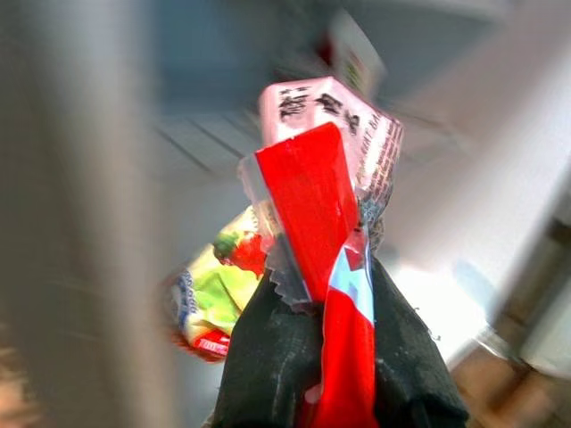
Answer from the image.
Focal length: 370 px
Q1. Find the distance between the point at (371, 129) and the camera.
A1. 9.4 cm

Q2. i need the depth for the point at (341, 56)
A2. 27.6 cm

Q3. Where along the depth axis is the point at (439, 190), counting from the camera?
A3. 40.5 cm

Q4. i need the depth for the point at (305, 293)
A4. 6.5 cm

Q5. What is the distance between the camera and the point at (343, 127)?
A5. 8.9 cm

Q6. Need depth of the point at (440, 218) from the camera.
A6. 41.4 cm

